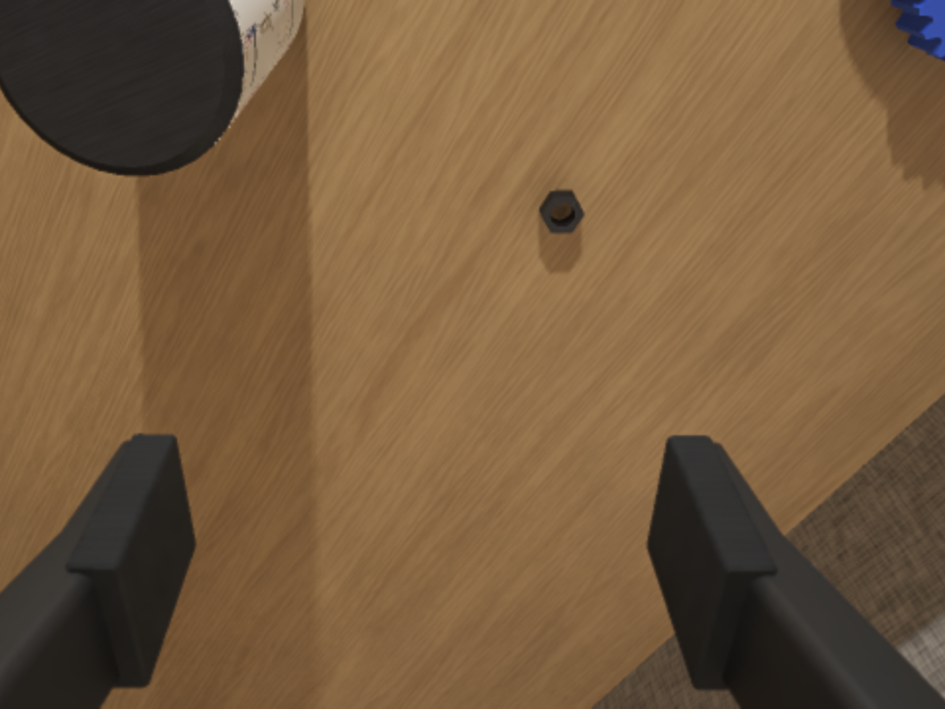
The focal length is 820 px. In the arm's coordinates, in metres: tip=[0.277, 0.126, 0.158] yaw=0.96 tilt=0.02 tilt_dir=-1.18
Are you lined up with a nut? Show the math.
Nut: at (562, 223)
Going straight down, the gripper lands at: (429, 97)
Offset right in the picture ≈ 0.058 m
Offset up in the picture ≈ -0.051 m
Picture right, in the arm's axes = (cos(yaw), sin(yaw)) = (cos(0.96), sin(0.96)) = (0.574, 0.819)
Picture up, in the arm's axes = (-sin(yaw), cos(yaw)) = (-0.819, 0.574)
Move = offset right · picture right + offset up · picture up = 0.058 · (0.574, 0.819) + (-0.051) · (-0.819, 0.574) = (0.075, 0.018) m
New position = tip + move = (0.277, 0.126) + (0.075, 0.018) = (0.352, 0.144) m
Length of the move = √(0.075² + 0.018²) = 0.077 m
Lined up (within 0.02 m)? 0.077 ≥ 0.02, so no
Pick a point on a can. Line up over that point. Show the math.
Can: at (134, 73)
Going straight down, the gripper lands at: (429, 97)
Offset right in the picture ≈ -0.074 m
Offset up in the picture ≈ 0.036 m
Picture right, in the arm's axes = (cos(yaw), sin(yaw)) = (cos(0.96), sin(0.96)) = (0.574, 0.819)
Picture up, in the arm's axes = (-sin(yaw), cos(yaw)) = (-0.819, 0.574)
Move = offset right · picture right + offset up · picture up = -0.074 · (0.574, 0.819) + 0.036 · (-0.819, 0.574) = (-0.072, -0.040) m
New position = tip + move = (0.277, 0.126) + (-0.072, -0.040) = (0.205, 0.086) m
Length of the move = √((-0.072)² + (-0.040)²) = 0.082 m
Already lined up (within 0.02 m)? 0.082 ≥ 0.02, so no
